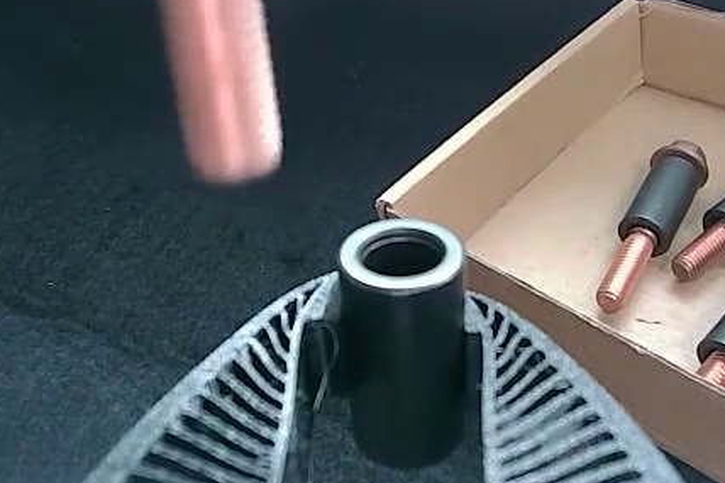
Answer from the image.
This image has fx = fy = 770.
the dark sleeve width:
19 mm
the dark sleeve length estimate:
42 mm
front-most of the dark sleeve, the open cardboard box:
The dark sleeve
the dark sleeve at (402,351) ↔ the open cardboard box at (507,129) distance:
169 mm
